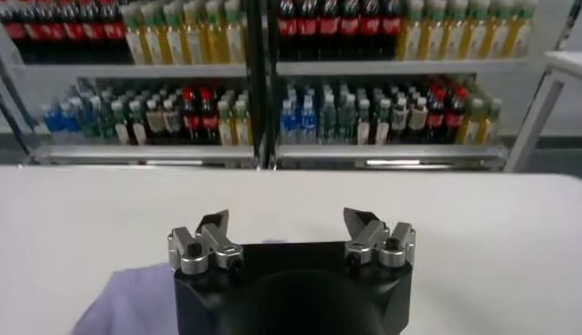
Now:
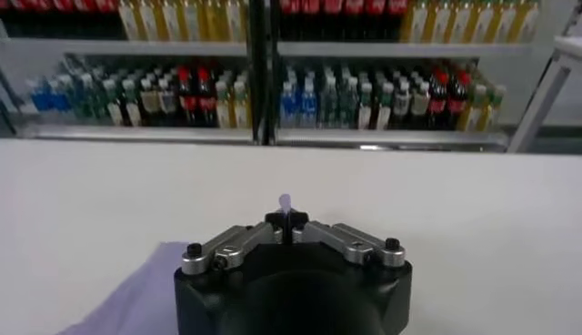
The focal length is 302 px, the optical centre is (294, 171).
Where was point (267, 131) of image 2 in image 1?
[268, 148]
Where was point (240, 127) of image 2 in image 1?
[242, 144]
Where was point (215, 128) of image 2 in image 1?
[218, 146]
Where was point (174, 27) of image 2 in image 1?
[177, 51]
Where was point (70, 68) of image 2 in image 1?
[81, 91]
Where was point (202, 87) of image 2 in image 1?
[205, 107]
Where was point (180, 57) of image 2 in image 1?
[184, 79]
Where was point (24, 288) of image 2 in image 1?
[22, 304]
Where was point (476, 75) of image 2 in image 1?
[473, 89]
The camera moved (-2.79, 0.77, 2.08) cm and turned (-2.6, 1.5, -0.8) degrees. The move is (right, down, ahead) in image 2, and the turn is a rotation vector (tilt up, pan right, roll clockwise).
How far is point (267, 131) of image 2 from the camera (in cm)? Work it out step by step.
In image 1: (268, 148)
Lens distortion: small
Corrected for the turn = (268, 148) rotated by (2.6, -1.5, 0.8) degrees = (260, 134)
Parallax in x = 260 - 267 = -7 px, too small to triangulate
Depth ~ 120.6 cm
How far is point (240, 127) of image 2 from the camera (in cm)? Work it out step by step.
In image 1: (242, 144)
Lens distortion: small
Corrected for the turn = (242, 144) rotated by (2.6, -1.5, 0.8) degrees = (234, 129)
Parallax in x = 234 - 240 = -6 px, too small to triangulate
Depth ~ 122.3 cm
